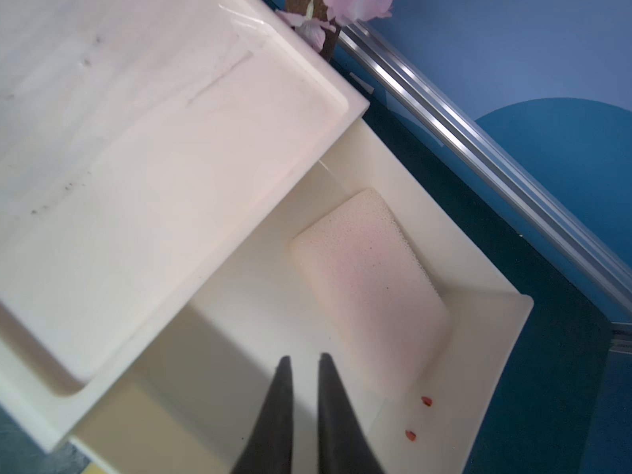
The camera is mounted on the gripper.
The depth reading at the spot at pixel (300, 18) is 16.8 cm.
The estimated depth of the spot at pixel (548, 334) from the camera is 43.8 cm.
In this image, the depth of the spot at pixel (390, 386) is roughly 21.4 cm.
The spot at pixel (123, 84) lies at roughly 11.9 cm from the camera.
